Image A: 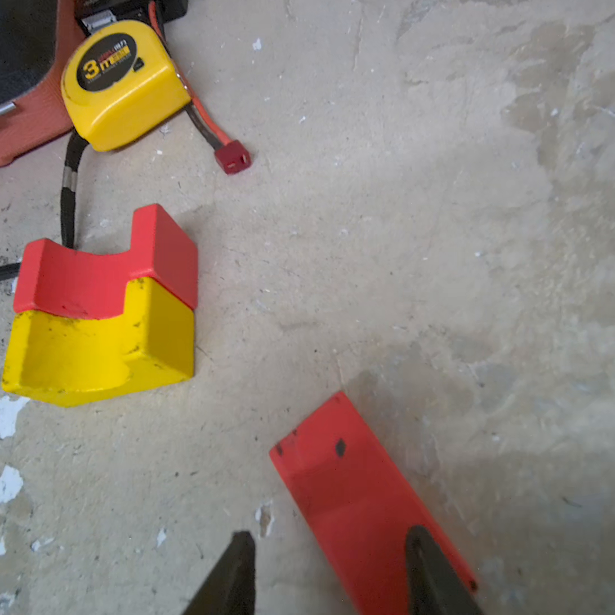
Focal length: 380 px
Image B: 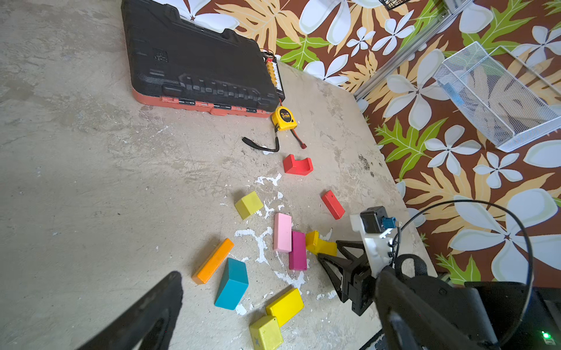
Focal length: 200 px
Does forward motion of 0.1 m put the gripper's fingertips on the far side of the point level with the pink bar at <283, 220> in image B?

Nope

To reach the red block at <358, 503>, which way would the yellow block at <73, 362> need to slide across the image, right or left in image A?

Right

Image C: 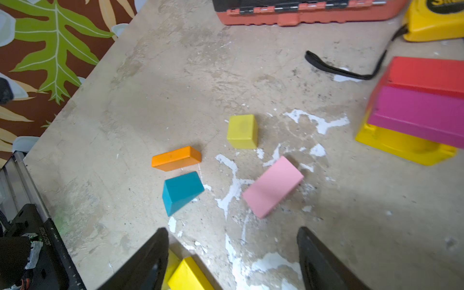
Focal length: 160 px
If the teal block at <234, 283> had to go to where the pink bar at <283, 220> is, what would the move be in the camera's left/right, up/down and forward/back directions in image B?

0.066 m right, 0.055 m up, 0.100 m forward

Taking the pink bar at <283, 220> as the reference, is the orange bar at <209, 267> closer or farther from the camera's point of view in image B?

Closer

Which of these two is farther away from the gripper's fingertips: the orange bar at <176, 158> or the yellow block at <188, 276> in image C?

The orange bar

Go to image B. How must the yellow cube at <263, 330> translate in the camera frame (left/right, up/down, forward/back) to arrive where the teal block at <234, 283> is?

0.039 m left, 0.053 m up, 0.005 m forward

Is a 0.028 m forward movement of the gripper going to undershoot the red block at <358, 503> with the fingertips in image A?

Nope

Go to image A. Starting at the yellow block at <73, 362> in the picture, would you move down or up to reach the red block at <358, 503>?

Down

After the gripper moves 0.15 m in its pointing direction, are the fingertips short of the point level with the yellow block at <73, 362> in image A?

Nope

